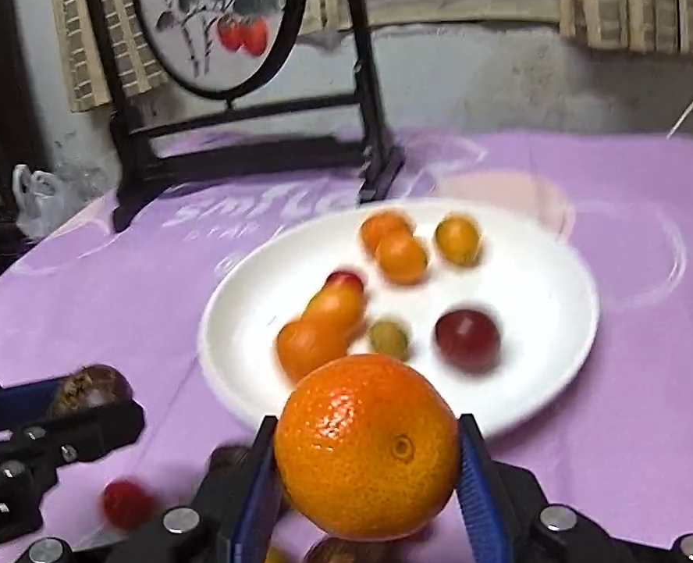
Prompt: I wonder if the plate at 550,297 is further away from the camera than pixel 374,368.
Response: yes

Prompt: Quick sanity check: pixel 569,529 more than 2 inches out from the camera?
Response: yes

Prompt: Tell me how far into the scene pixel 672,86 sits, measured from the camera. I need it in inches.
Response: about 32.7 inches

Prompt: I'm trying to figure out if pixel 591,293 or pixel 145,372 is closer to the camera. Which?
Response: pixel 591,293

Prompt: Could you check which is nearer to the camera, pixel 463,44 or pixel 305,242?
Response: pixel 305,242

